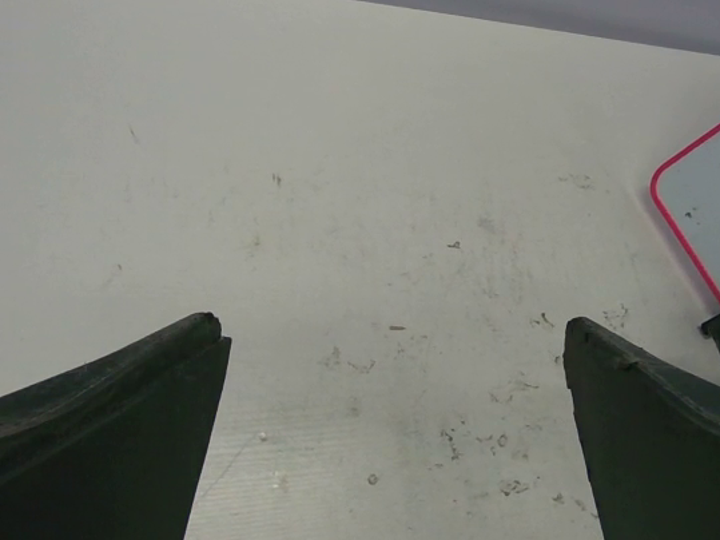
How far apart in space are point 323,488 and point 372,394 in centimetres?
7.0

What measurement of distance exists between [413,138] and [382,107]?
42 mm

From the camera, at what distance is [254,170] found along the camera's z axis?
1.565 ft

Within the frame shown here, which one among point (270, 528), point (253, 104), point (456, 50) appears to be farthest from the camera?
point (456, 50)

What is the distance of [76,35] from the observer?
1.648ft

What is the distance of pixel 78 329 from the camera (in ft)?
1.310

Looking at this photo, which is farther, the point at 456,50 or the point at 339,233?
the point at 456,50

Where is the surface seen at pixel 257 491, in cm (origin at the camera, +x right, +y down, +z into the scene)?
(-6.4, 14.0, 37.4)

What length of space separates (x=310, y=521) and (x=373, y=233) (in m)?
0.218

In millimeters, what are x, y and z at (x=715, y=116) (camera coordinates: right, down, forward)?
(407, -175, 621)

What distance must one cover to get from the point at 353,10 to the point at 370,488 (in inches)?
17.72

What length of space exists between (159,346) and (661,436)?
0.093 m

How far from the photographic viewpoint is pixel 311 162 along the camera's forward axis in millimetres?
491

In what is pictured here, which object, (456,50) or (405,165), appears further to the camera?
(456,50)

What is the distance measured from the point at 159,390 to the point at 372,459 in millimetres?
302

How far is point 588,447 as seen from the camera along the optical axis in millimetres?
125

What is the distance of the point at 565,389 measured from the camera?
44.1cm

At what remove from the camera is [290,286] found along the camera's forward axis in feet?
1.439

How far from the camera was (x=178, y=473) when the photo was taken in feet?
0.407

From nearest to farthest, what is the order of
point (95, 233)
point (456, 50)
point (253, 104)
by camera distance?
point (95, 233) → point (253, 104) → point (456, 50)

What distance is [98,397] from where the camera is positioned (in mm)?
94

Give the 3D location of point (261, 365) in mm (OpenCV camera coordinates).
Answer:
(-67, 66, 410)

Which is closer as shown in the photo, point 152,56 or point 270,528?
point 270,528
